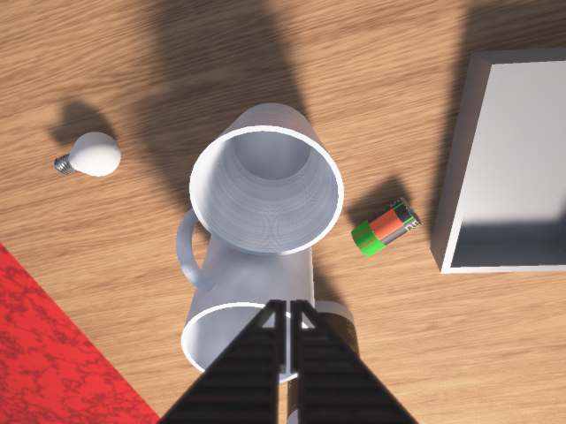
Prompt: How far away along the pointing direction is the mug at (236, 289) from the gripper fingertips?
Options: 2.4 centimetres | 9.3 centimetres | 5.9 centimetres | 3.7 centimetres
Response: 9.3 centimetres

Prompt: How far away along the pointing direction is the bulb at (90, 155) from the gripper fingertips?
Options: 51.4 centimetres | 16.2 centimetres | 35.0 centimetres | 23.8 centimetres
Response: 16.2 centimetres

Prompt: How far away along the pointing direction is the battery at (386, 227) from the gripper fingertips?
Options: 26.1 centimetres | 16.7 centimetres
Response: 16.7 centimetres

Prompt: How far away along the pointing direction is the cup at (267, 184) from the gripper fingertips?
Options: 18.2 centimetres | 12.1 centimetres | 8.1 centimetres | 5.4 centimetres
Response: 18.2 centimetres

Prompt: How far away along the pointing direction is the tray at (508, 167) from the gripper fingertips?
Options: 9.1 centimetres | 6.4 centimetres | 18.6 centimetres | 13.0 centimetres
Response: 18.6 centimetres

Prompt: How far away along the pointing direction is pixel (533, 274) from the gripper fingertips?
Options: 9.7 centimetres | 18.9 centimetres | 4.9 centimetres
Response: 18.9 centimetres

